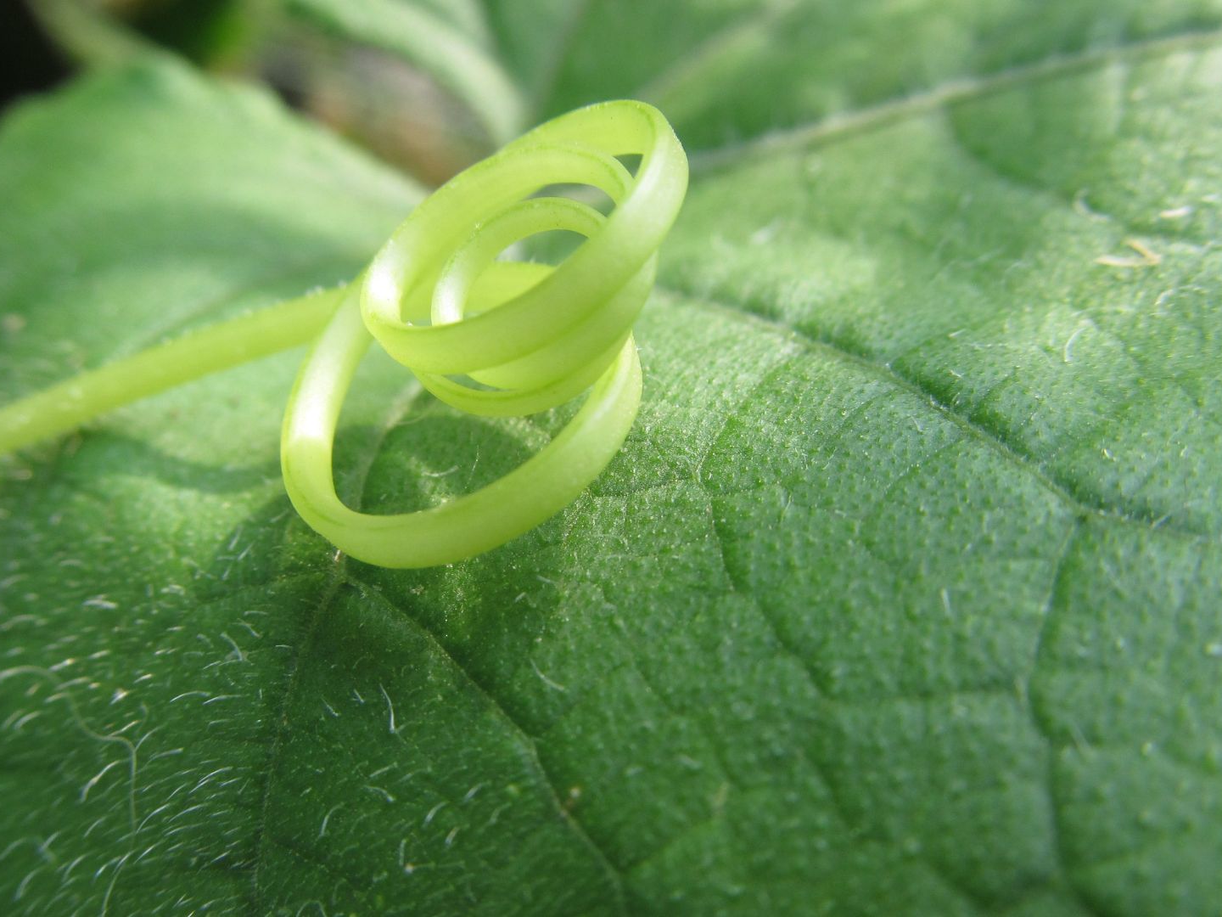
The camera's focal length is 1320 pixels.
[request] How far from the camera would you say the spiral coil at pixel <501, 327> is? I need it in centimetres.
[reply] 4.5 cm
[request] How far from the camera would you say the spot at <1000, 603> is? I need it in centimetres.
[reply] 4.1 cm
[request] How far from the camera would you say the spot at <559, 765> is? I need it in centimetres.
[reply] 4.2 cm
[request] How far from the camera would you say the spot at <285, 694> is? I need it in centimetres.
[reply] 4.7 cm
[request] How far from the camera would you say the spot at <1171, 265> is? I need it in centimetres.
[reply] 5.0 cm
